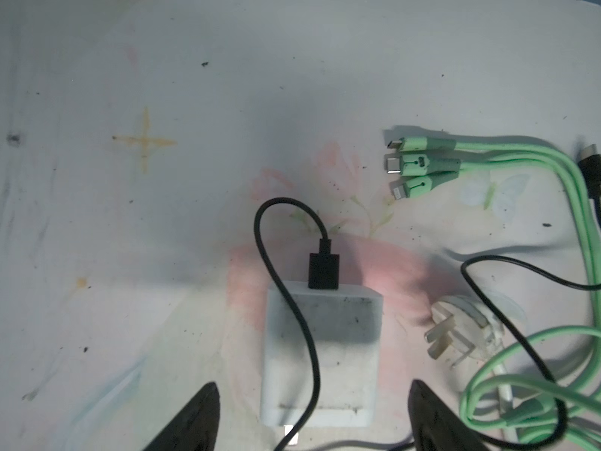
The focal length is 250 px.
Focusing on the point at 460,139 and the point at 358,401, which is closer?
the point at 358,401

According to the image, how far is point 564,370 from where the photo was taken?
0.144m

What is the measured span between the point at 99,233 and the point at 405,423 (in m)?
0.198

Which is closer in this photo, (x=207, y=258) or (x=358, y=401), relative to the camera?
(x=358, y=401)

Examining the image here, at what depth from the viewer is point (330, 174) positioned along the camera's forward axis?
144 mm

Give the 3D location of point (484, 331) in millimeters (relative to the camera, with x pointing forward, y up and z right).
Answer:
(113, -47, 88)

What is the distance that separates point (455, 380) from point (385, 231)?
0.094 meters

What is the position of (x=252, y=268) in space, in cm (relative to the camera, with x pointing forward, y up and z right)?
(13.9, -2.3, -2.6)

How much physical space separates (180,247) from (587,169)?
24.1cm

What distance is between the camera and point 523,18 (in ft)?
0.508

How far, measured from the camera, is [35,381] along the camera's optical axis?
0.131m

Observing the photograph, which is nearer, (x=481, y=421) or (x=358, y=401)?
(x=358, y=401)

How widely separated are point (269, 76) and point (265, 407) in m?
0.157

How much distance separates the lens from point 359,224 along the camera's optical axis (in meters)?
0.143

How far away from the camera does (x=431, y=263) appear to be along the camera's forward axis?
14.4 cm

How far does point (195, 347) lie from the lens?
0.136 meters

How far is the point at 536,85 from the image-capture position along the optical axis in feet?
0.502

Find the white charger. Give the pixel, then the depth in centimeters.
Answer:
(320, 351), 11.4 centimeters
